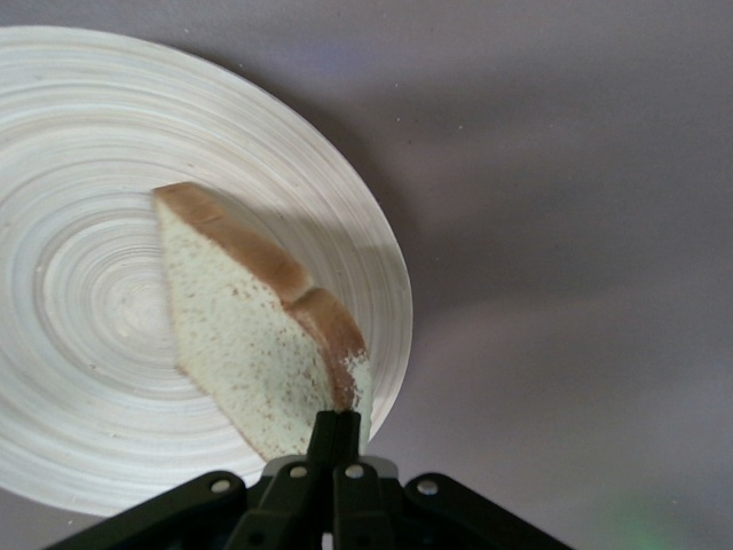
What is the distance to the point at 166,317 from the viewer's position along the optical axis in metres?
0.262

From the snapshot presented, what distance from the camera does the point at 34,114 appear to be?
0.644ft

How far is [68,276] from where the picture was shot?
0.808 ft

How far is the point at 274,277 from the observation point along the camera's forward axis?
6.72 inches

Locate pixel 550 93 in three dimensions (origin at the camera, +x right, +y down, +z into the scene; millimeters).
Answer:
(97, -99, 237)

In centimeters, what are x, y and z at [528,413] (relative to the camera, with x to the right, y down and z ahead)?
(12.2, 10.4, 33.9)

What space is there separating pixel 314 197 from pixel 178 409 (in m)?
0.175

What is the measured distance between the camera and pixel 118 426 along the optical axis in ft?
0.951

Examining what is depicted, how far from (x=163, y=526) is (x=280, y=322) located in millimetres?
84

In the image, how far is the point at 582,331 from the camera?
309 mm

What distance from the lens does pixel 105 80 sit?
0.188 metres

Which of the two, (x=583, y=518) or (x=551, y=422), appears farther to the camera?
(x=583, y=518)

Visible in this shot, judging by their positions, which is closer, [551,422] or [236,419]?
[236,419]

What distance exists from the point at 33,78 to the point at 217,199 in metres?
0.088

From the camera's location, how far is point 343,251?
0.235 meters

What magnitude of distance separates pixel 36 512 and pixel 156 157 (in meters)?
0.318

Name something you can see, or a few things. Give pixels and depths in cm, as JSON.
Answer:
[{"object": "bread", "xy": [246, 345], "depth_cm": 18.9}, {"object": "plate", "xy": [80, 345], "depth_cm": 26.6}]

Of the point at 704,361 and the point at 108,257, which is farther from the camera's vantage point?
the point at 704,361
